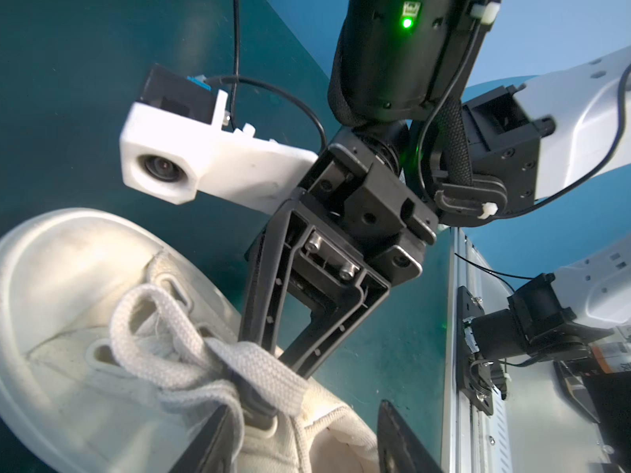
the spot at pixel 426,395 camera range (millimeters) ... 293
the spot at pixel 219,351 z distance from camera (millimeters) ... 101
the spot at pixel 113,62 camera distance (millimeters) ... 231
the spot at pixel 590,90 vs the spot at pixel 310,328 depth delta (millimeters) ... 42
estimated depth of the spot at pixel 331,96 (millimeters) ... 174
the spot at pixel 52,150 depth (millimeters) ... 169
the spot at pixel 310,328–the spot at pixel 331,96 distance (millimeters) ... 133
